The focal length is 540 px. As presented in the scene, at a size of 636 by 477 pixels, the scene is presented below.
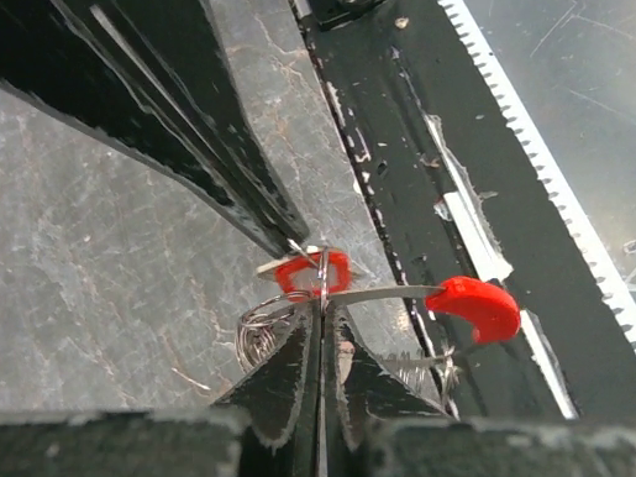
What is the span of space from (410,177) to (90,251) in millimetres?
263

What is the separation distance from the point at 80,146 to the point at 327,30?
0.793 ft

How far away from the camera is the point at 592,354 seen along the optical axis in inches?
12.35

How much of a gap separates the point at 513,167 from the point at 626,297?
111 mm

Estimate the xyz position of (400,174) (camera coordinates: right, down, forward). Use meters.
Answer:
(0.061, -0.047, 0.391)

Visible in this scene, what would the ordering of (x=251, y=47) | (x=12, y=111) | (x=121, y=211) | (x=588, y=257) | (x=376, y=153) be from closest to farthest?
(x=588, y=257) → (x=376, y=153) → (x=121, y=211) → (x=251, y=47) → (x=12, y=111)

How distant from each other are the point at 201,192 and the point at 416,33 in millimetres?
369

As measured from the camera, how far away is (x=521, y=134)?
37.8 cm

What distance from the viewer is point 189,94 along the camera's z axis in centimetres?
9.8

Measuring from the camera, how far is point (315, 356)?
0.10m

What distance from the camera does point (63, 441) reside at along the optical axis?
0.03 meters

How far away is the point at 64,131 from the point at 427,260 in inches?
13.83

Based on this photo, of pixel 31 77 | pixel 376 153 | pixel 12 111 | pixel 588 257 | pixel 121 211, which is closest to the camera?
pixel 31 77

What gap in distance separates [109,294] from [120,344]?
0.04 metres

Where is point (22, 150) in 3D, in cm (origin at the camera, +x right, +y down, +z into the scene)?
(-27.3, -8.2, 49.9)

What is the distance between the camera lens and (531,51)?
40.1cm

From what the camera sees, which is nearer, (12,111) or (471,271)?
(471,271)

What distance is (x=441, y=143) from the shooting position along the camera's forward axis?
0.39 meters

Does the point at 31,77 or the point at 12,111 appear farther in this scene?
the point at 12,111

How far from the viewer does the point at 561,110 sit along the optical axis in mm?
377

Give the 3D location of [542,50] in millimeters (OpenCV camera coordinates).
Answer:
(170, -142, 399)

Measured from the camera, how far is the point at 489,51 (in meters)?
0.41
